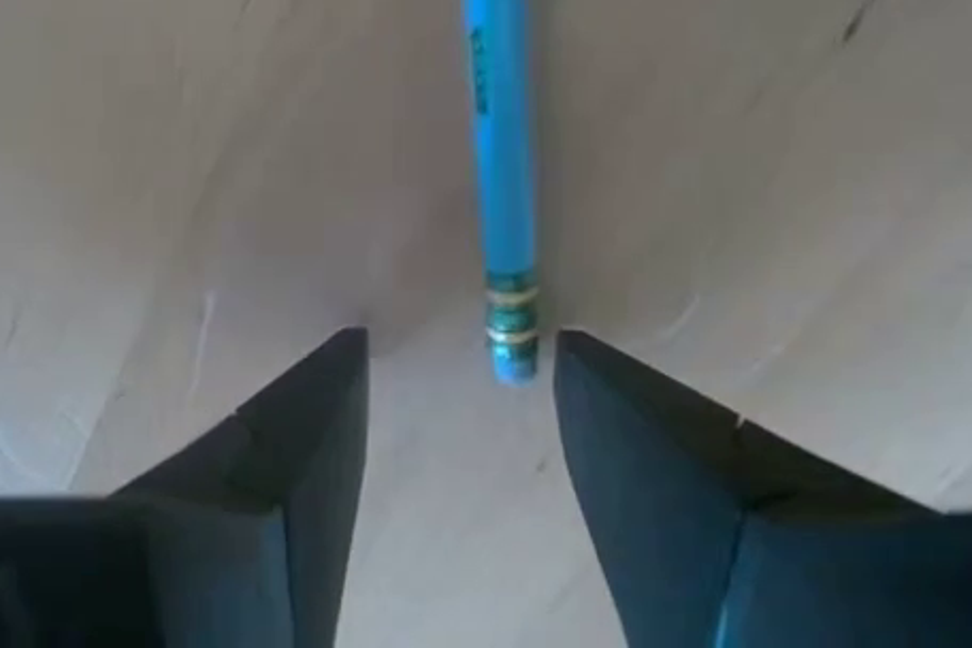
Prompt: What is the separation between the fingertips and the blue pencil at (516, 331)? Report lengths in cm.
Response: 1.4

